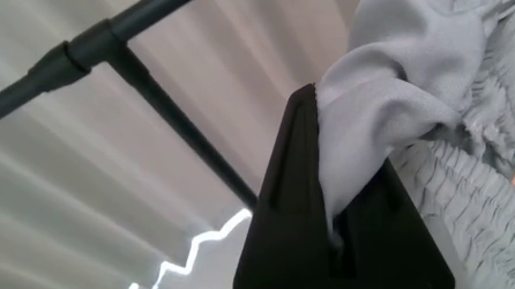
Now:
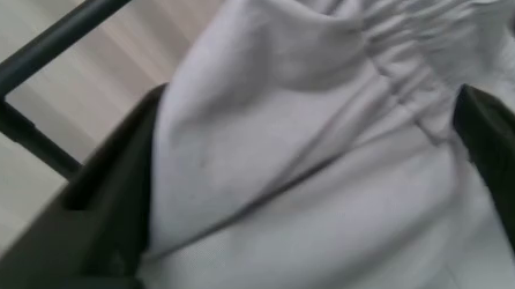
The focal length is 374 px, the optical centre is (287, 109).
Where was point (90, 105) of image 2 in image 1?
[161, 26]
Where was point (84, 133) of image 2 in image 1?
[152, 52]
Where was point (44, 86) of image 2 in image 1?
[121, 0]
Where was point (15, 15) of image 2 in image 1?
out of view
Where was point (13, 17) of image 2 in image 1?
out of view
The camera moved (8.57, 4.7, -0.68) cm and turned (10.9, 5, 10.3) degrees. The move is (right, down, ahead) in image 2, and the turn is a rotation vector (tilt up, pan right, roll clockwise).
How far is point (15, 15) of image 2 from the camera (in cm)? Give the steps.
In image 1: out of view, so can't triangulate
Depth ≈ 84.4 cm
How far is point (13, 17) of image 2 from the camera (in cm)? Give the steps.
In image 1: out of view, so can't triangulate
Depth ≈ 84.3 cm
